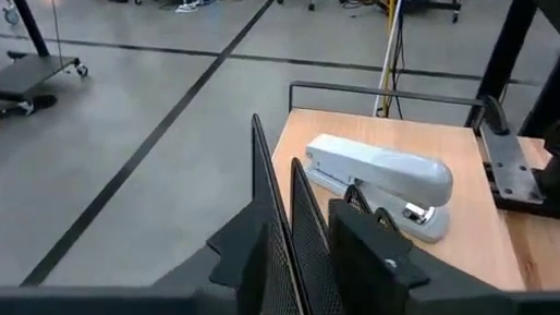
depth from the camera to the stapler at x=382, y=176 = 0.28 metres
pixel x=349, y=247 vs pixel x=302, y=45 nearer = pixel x=349, y=247
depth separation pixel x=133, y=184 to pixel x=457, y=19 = 1.56 metres
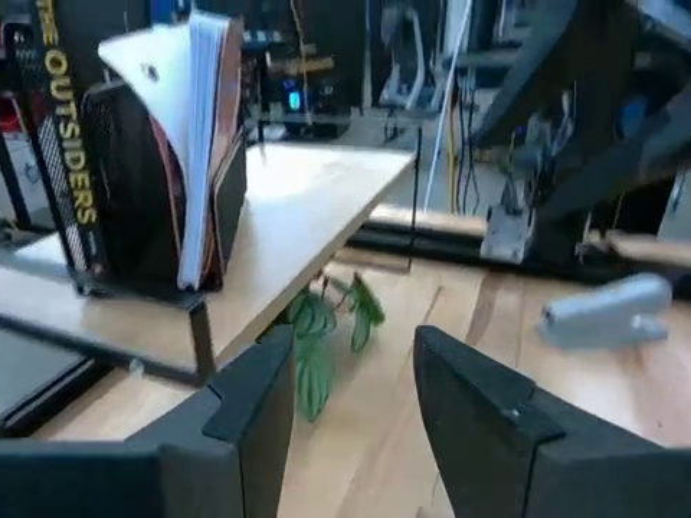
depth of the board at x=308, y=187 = 0.42 metres
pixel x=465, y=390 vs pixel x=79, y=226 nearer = pixel x=465, y=390
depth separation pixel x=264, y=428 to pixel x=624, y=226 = 0.88 metres
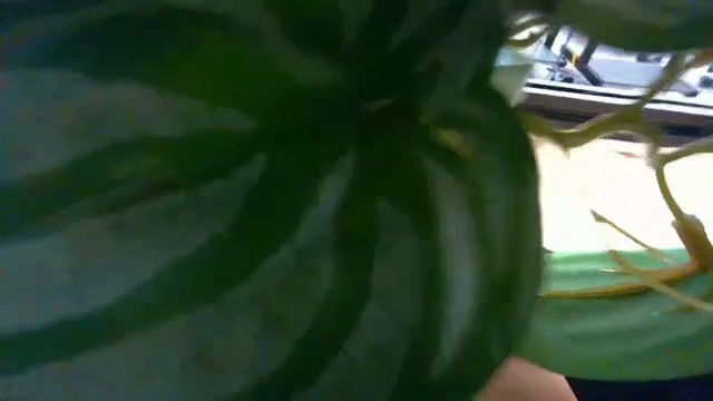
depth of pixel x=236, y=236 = 0.06 metres
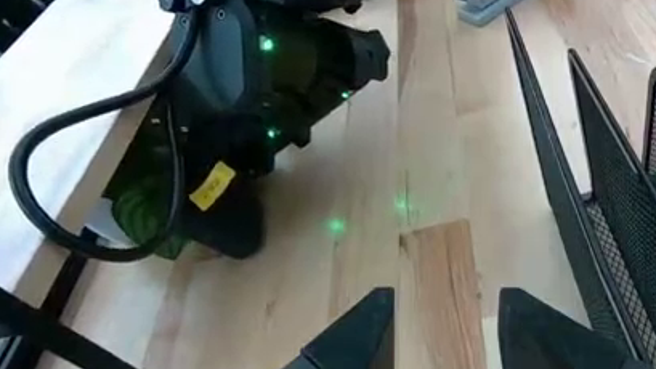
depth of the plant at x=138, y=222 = 0.31 metres
